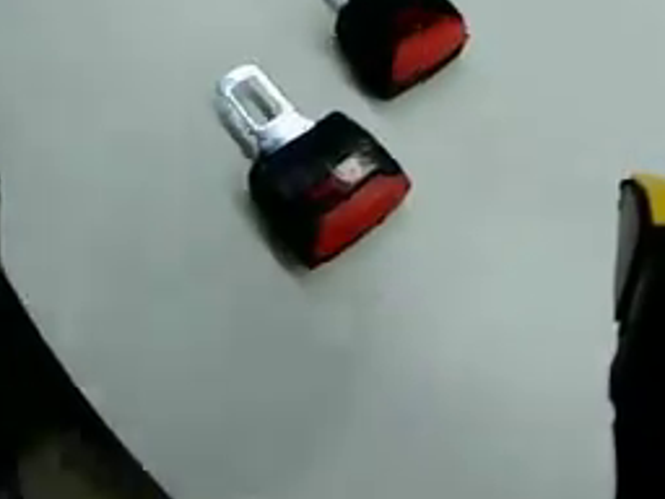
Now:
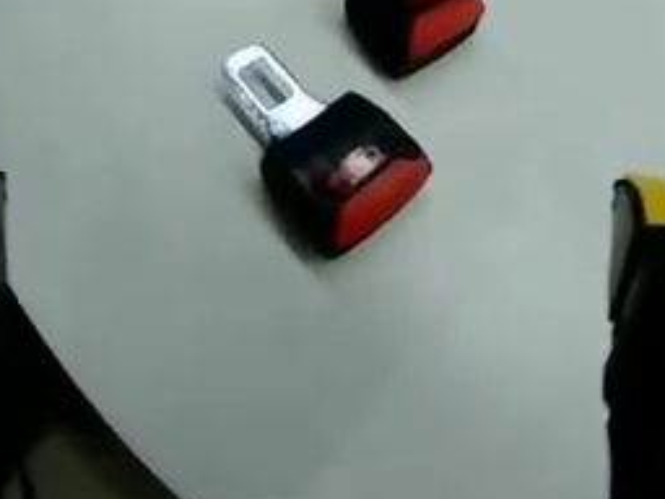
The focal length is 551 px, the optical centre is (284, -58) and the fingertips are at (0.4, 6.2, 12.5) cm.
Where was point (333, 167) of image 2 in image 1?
[316, 182]
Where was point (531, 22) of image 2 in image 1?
[518, 45]
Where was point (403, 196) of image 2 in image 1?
[382, 211]
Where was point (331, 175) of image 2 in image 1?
[314, 189]
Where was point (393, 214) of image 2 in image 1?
[372, 228]
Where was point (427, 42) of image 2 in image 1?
[410, 66]
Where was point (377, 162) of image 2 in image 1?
[359, 181]
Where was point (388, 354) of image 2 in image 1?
[366, 359]
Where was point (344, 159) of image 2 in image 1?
[327, 174]
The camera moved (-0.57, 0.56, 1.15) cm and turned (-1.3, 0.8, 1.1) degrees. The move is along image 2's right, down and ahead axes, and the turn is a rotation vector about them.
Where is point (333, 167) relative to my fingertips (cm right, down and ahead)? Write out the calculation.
Match in image 1: (316, 182)
Lens distortion: significant, but it mostly cancels in the depth
Without the rotation = (316, 182) rotated by (1.3, -0.8, -1.1) degrees = (312, 167)
Disparity in x = 312 - 333 = -21 px
Pixels from centre = 312 - 284 = 28 px
Depth = (focal length · move right - pixels from centre · move ahead) / disparity = (551 · (-0.57) - 28 · 1.15) / (-21) = (-314.07 - 32.2) / (-21) = -346.27 / (-21) = 16.5 cm
Right of the camera ≈ 1.6 cm
Down from the camera ≈ 7.2 cm
From the fingertips = (right, down, depth) - fingertips = (1.6, 7.2, 16.5) - (0.4, 6.2, 12.5) = (1.2, 1.0, 4.0) cm
Between the fingers? no
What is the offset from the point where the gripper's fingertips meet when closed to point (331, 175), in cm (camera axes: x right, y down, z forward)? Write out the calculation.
Match in image 1: (314, 189)
Lens distortion: significant, but it mostly cancels in the depth
Without the rotation = (314, 189) rotated by (1.3, -0.8, -1.1) degrees = (311, 173)
Disparity in x = 311 - 331 = -20 px
Pixels from centre = 311 - 284 = 27 px
Depth = (focal length · move right - pixels from centre · move ahead) / disparity = (551 · (-0.57) - 27 · 1.15) / (-20) = (-314.07 - 31.05) / (-20) = -345.12 / (-20) = 17.3 cm
Right of the camera ≈ 1.6 cm
Down from the camera ≈ 7.8 cm
From the fingertips = (right, down, depth) - fingertips = (1.6, 7.8, 17.3) - (0.4, 6.2, 12.5) = (1.2, 1.6, 4.8) cm
Between the fingers? no
